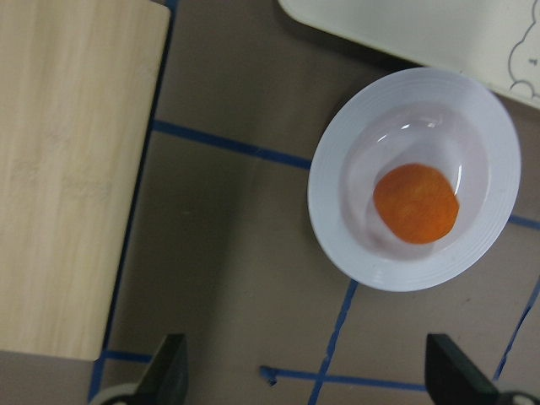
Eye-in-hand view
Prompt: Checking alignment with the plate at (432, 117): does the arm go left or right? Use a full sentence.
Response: To bring the tool in line with the plate at (432, 117), nudge it right.

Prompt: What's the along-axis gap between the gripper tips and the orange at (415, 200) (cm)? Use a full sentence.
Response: The axial distance from the jaws to the orange at (415, 200) is 18.7cm.

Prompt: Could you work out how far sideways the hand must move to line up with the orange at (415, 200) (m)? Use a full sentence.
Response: To be in line with the orange at (415, 200), the fingertips should slide 0.111m right.

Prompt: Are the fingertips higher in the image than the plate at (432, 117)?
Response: No.

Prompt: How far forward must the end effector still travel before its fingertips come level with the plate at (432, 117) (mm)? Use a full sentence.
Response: Looking down the gripper's axis, the fingertips are behind the plate at (432, 117) by 227mm.

